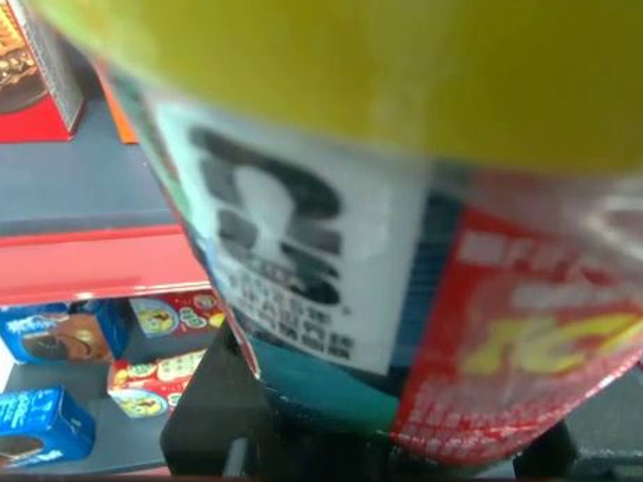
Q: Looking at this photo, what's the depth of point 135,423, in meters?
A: 0.582
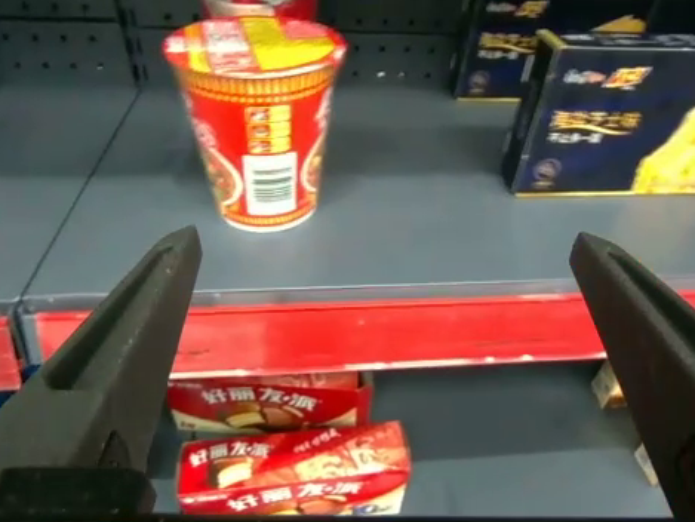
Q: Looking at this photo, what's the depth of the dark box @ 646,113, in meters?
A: 0.313
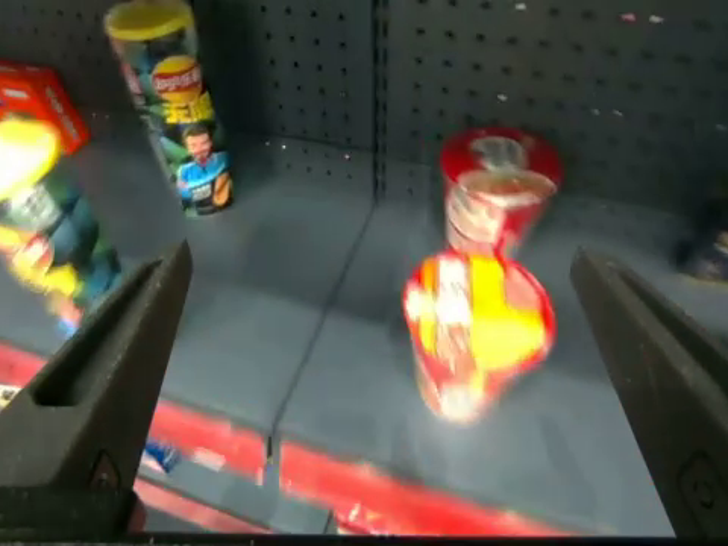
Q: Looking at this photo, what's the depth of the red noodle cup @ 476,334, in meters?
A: 0.312
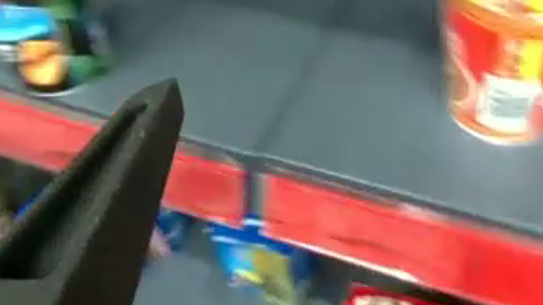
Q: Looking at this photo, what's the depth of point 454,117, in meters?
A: 0.346
